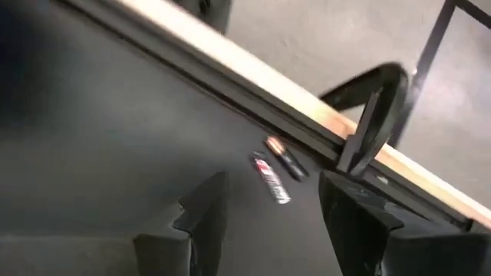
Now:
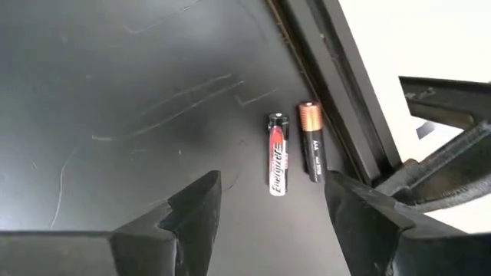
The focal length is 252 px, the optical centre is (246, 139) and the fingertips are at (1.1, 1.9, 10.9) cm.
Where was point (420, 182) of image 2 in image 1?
[362, 144]
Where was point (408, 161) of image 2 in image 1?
[348, 137]
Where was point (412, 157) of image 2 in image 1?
[348, 134]
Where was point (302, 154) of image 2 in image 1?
[286, 168]
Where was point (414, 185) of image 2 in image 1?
[359, 147]
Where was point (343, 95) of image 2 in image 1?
[284, 123]
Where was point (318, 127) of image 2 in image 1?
[283, 147]
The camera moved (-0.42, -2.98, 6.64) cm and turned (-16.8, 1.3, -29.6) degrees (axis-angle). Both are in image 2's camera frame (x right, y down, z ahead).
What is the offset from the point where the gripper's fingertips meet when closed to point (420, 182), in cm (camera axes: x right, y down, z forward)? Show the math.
Same point in image 1: (362, 144)
Lens distortion: small
Without the rotation = (362, 144) rotated by (16.8, -1.3, 29.6) degrees = (357, 128)
Disparity in x = 357 - 420 = -63 px
Pixels from centre = 357 - 246 = 111 px
Depth = (focal length * move right - pixels from centre * move ahead) / disparity = (252 * (-0.42) - 111 * 6.64) / (-63) = (-105.84 - 737.04) / (-63) = -842.88 / (-63) = 13.4 cm
Right of the camera ~ 9.4 cm
Down from the camera ~ 2.4 cm
Offset = (right, down, depth) - fingertips = (9.4, 2.4, 13.4) - (1.1, 1.9, 10.9) = (8.3, 0.5, 2.5) cm
Between the fingers? no
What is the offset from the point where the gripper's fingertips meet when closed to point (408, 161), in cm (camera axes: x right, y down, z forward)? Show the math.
Same point in image 1: (348, 137)
Lens distortion: small
Without the rotation = (348, 137) rotated by (16.8, -1.3, 29.6) degrees = (349, 115)
Disparity in x = 349 - 408 = -59 px
Pixels from centre = 349 - 246 = 103 px
Depth = (focal length * move right - pixels from centre * move ahead) / disparity = (252 * (-0.42) - 103 * 6.64) / (-59) = (-105.84 - 683.92) / (-59) = -789.76 / (-59) = 13.4 cm
Right of the camera ~ 8.8 cm
Down from the camera ~ 1.2 cm
Offset = (right, down, depth) - fingertips = (8.8, 1.2, 13.4) - (1.1, 1.9, 10.9) = (7.7, -0.7, 2.5) cm
Between the fingers? no
